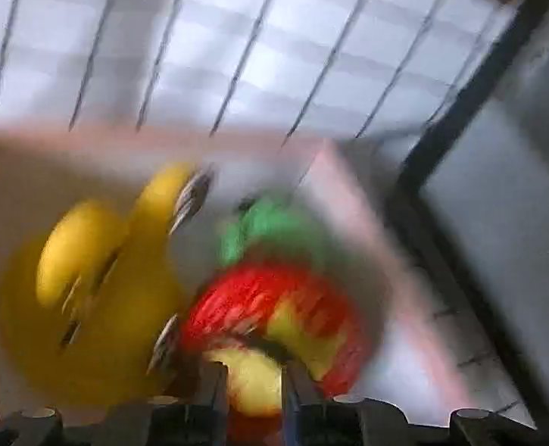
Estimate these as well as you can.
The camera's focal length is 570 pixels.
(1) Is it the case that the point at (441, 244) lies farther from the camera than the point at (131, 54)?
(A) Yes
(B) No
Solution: A
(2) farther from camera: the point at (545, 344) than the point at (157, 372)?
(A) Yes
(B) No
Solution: A
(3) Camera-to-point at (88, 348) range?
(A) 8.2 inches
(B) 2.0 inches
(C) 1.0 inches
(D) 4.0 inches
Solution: A
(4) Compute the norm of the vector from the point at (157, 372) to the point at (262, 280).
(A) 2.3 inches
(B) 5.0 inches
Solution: A
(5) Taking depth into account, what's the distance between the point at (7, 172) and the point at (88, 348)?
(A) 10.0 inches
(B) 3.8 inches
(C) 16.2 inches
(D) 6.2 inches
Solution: B
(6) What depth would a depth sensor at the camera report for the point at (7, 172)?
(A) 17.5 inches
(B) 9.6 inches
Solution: B
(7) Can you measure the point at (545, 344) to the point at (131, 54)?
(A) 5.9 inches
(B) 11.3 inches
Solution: B
